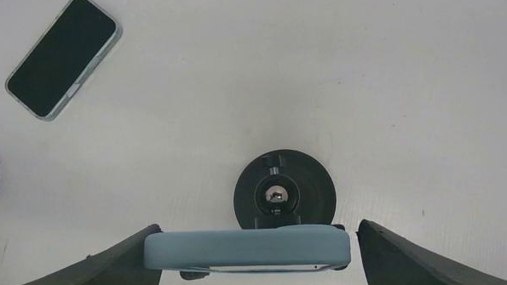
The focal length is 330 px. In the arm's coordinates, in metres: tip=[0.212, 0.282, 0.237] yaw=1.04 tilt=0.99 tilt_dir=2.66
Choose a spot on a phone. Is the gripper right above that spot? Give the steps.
Phone: pixel (82, 33)
Spot straight below the gripper: (261, 230)
Gap right in the picture: about -0.233 m
Gap up in the picture: about 0.232 m
Picture right, in the arm's axes = (cos(yaw), sin(yaw)) = (cos(1.04), sin(1.04)) = (0.506, 0.862)
Picture up, in the arm's axes = (-sin(yaw), cos(yaw)) = (-0.862, 0.506)
Move = gap right * picture right + gap up * picture up = -0.233 * (0.506, 0.862) + 0.232 * (-0.862, 0.506) = (-0.318, -0.083) m
Goal = tip + move = (0.212, 0.282) + (-0.318, -0.083) = (-0.106, 0.199) m
Distance to move = sqrt((-0.318)^2 + (-0.083)^2) = 0.329 m
Lined up (within 0.02 m)? 0.329 >= 0.02, so no
